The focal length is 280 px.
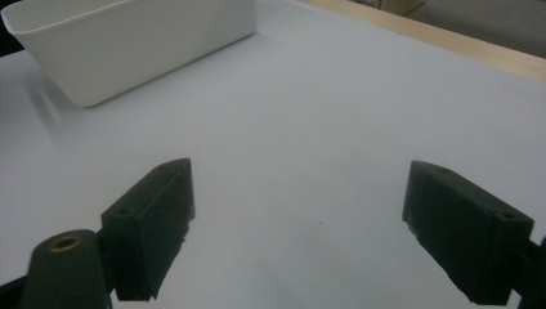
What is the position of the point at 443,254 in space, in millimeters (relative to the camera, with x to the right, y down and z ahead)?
(50, 29, 81)

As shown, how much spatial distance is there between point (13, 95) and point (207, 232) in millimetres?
329

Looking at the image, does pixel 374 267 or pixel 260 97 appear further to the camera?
pixel 260 97

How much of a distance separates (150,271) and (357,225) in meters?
0.167

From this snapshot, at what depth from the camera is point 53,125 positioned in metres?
0.304

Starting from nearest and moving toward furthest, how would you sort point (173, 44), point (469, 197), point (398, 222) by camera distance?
point (469, 197) < point (398, 222) < point (173, 44)

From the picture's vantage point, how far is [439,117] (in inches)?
10.44

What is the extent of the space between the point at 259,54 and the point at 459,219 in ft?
1.091

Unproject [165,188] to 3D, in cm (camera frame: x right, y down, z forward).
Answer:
(-2.9, 0.9, 7.6)

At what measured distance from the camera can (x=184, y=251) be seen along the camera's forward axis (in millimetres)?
203

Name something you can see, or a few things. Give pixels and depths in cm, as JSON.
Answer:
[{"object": "bin", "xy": [129, 39], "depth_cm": 30.1}]

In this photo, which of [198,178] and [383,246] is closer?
[383,246]

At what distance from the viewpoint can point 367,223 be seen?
0.675 ft

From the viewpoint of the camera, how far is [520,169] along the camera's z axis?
220mm

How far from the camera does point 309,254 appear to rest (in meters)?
0.195

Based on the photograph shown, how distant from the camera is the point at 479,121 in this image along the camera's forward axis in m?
0.257

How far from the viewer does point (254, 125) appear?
282 mm

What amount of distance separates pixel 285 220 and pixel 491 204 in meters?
0.155
